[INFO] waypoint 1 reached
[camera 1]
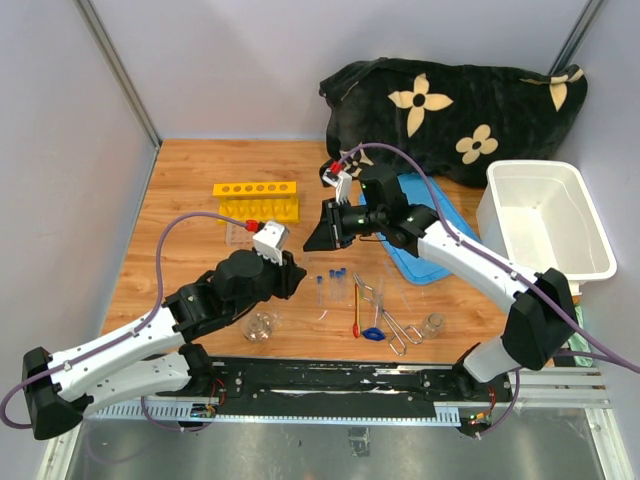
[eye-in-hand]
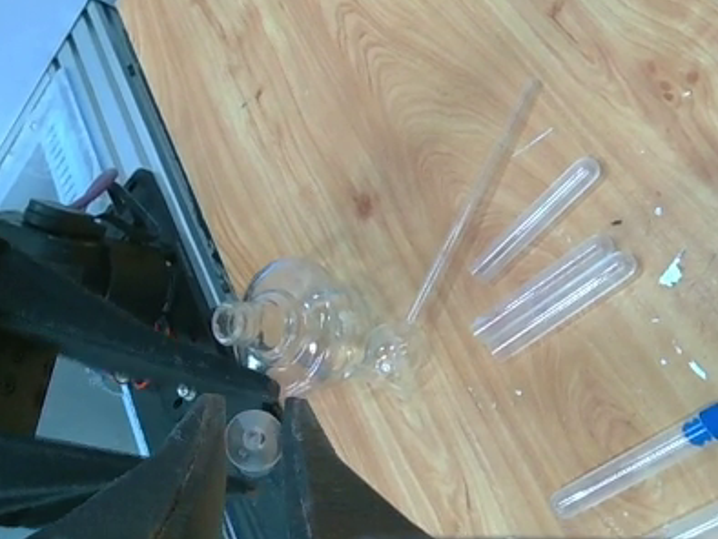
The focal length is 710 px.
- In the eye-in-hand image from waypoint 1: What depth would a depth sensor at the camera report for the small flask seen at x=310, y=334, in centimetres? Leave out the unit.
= 38.1
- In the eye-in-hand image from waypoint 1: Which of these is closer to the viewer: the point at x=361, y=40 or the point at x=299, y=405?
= point at x=299, y=405
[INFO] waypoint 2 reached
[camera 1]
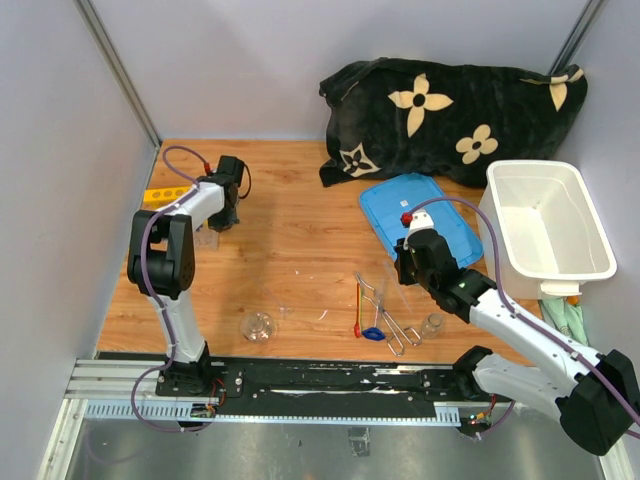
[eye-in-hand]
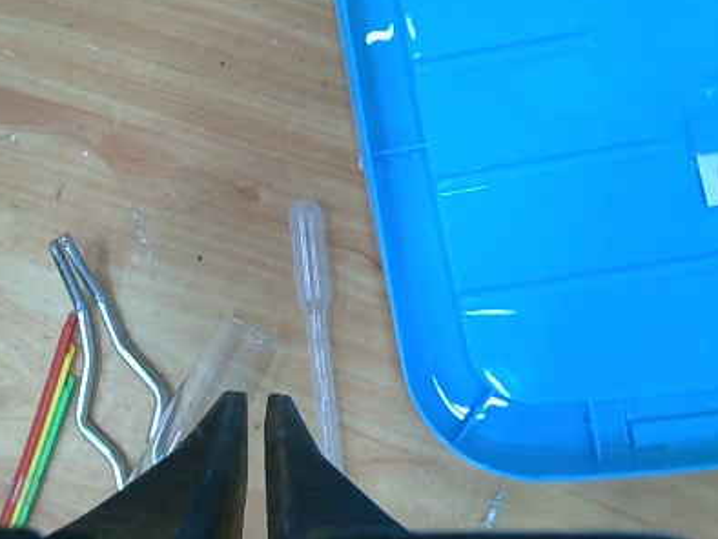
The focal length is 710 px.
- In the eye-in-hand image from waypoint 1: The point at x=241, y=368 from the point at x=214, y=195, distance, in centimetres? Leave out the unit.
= 33.7
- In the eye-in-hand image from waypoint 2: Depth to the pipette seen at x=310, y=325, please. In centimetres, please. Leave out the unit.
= 25.5
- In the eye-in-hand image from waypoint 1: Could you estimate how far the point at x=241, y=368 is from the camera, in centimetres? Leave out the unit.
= 19.1
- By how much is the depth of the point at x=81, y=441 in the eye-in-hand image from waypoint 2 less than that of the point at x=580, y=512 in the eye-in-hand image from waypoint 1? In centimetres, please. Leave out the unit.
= 7.3
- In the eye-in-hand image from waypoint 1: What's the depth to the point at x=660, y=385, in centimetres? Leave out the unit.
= 31.2
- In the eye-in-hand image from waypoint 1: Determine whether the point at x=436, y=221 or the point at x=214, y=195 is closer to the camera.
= point at x=436, y=221
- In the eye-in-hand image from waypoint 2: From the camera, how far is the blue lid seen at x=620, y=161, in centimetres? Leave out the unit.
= 25.5
